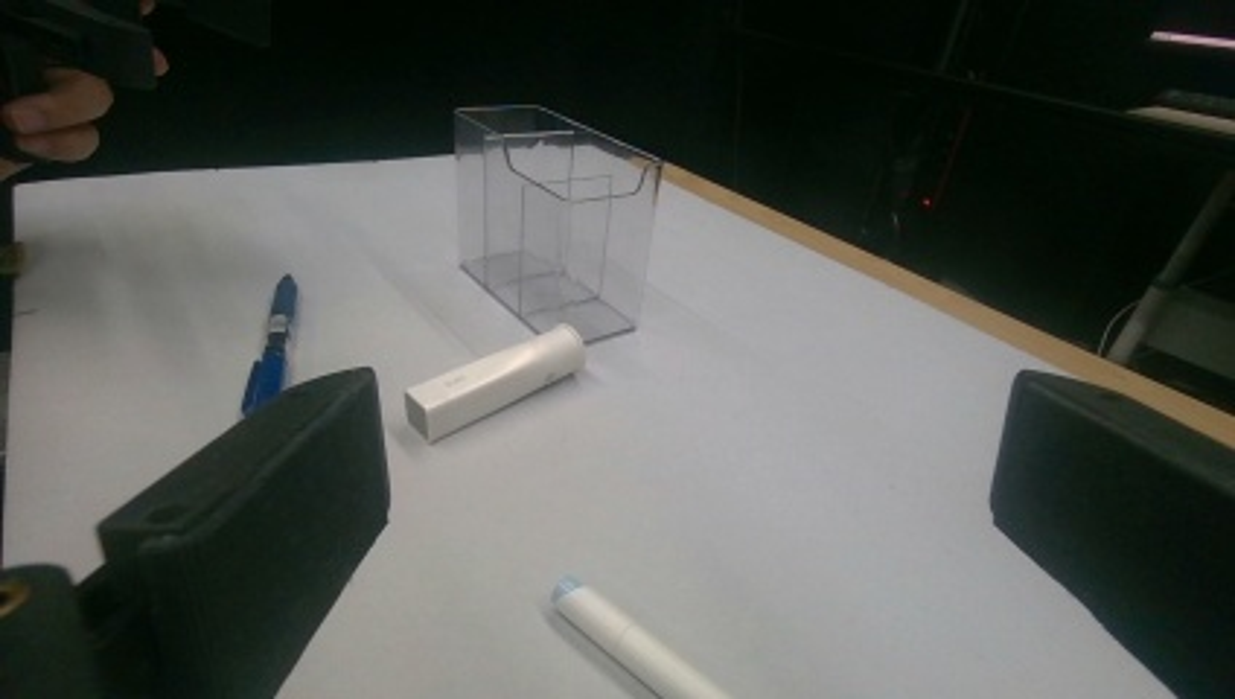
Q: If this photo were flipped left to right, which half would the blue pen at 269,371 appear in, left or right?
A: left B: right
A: B
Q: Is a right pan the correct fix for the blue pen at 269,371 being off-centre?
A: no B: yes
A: A
